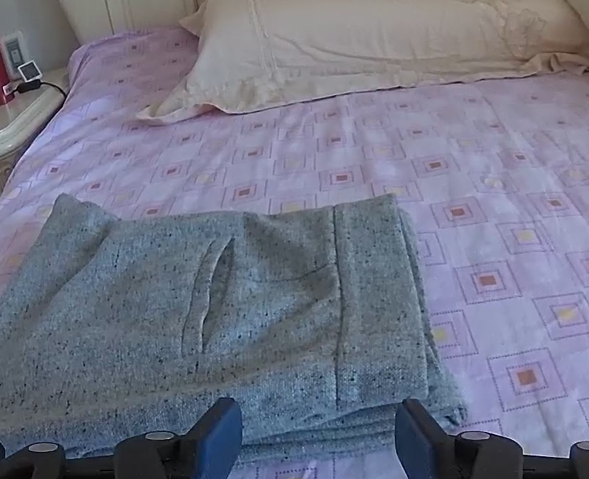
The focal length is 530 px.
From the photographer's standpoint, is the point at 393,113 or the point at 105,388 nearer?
the point at 105,388

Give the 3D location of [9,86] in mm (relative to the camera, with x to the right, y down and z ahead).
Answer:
(-575, -318, 936)

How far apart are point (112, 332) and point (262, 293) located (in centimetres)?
8.6

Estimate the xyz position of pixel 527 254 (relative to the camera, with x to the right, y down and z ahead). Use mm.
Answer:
(161, 8, 345)

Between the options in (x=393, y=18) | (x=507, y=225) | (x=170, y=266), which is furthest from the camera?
(x=393, y=18)

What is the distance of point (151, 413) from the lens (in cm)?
21.6

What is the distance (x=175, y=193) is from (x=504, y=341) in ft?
1.075

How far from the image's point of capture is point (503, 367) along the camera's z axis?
0.269 metres

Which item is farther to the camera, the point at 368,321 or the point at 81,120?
the point at 81,120

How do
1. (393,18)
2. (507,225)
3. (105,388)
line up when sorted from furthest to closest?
(393,18), (507,225), (105,388)

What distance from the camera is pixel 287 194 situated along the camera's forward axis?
45.2 centimetres

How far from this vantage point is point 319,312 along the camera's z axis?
0.266 metres

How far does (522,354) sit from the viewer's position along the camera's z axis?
0.275 meters

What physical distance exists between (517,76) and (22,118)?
0.796 m

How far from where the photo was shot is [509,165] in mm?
453

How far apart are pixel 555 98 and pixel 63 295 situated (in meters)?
0.582

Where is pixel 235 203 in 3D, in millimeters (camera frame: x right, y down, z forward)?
(-50, -31, 456)

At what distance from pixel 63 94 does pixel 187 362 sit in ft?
2.909

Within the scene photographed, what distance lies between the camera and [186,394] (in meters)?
0.222

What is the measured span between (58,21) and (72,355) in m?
1.026

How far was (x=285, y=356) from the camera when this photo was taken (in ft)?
0.805

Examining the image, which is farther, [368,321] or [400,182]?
[400,182]

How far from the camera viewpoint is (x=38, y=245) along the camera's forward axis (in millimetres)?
371
